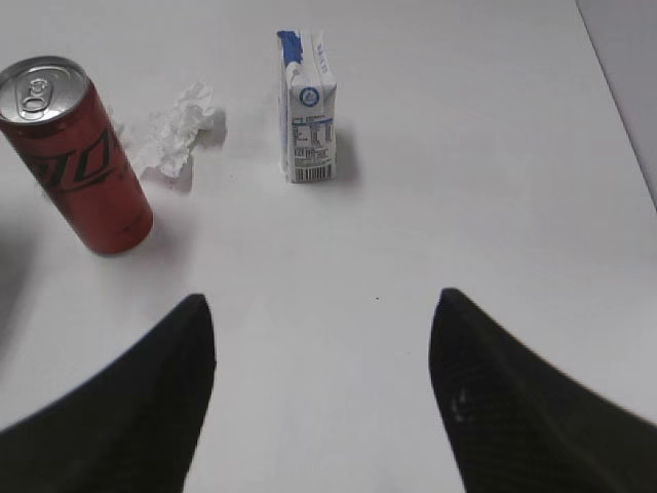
(1) Where in the image can you see the red can?
Solution: <79, 160>
(2) Calculate the distance from the point at <31, 20> to the point at <585, 437>. Give it in m.
Solution: Roughly 0.62 m in a straight line.
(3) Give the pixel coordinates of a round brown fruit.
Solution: This photo doesn't show any round brown fruit.
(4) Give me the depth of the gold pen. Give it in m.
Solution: This photo doesn't show any gold pen.
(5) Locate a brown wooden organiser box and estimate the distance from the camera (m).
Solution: I can't find the brown wooden organiser box in this picture.
(6) Give a pixel on the milk, and its distance along the optical axis in m.
Solution: <307, 106>, 0.35 m
(7) Which one is less deep in the scene, the point at <39, 327> or the point at <30, 175>?
Solution: It looks like the point at <39, 327> is nearer.
